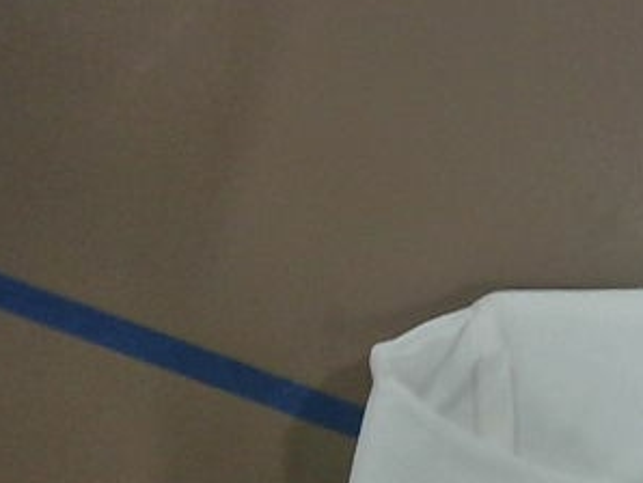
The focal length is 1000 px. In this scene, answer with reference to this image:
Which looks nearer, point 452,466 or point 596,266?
point 452,466

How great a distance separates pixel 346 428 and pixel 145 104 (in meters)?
0.118

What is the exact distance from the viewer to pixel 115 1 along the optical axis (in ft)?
1.085

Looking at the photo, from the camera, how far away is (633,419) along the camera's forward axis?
307 millimetres

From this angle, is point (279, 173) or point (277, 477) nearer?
point (277, 477)

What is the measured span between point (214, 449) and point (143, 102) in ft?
0.361

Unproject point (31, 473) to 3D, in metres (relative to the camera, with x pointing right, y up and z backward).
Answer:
(-0.084, -0.068, -0.293)

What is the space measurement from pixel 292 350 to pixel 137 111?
89mm

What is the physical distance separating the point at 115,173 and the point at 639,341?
17.3 cm

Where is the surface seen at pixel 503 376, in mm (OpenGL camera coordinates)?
(57, -42, -306)

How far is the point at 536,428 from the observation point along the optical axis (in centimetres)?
30.3

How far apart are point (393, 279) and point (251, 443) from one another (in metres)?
0.068

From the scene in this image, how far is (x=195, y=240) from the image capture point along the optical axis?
12.39 inches

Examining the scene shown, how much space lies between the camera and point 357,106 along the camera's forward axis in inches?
12.98

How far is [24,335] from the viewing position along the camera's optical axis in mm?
303

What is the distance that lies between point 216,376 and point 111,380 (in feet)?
0.102

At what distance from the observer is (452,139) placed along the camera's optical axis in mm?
330

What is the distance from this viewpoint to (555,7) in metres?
0.345

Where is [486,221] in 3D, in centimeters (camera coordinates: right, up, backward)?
(5.3, 0.7, -32.5)

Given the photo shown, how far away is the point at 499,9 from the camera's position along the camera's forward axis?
0.342 metres

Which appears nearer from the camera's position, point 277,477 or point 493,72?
point 277,477
